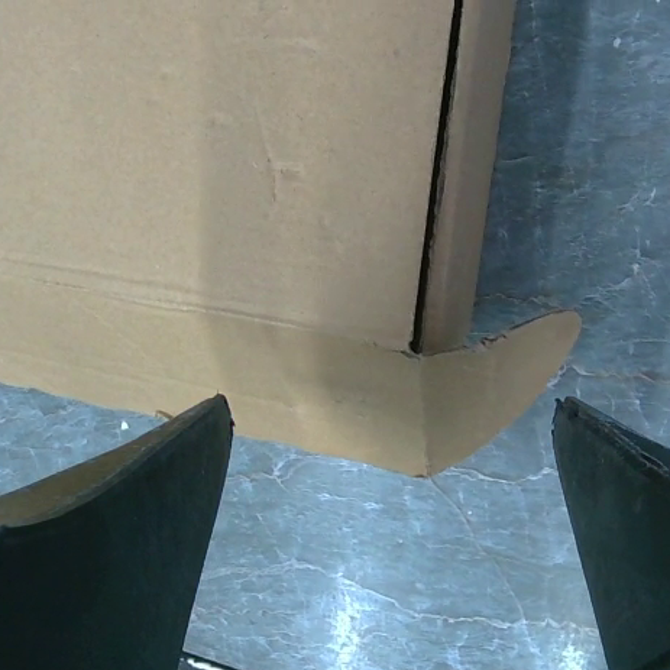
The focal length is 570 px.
1. Could you tell me how far to the left or right the box @ (x=193, y=175) is from the fingers? [mm]
Left by 54 millimetres
2. How far should I advance the hand so its fingertips are level with the box @ (x=193, y=175)? [mm]
Around 54 millimetres
